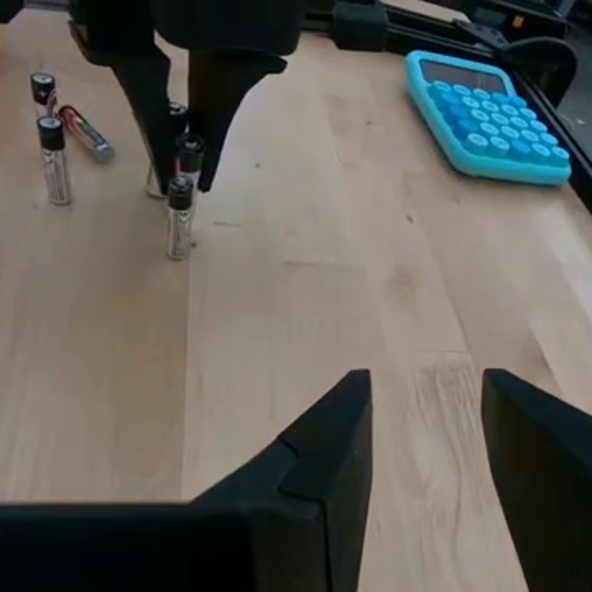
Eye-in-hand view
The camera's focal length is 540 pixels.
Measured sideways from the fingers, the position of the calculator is 8.0 centimeters right.
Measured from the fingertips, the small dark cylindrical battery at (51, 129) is 21.6 centimeters away.
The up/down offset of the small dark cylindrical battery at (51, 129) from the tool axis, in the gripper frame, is 4.4 centimeters up.
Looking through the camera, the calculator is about 39.4 centimeters away.
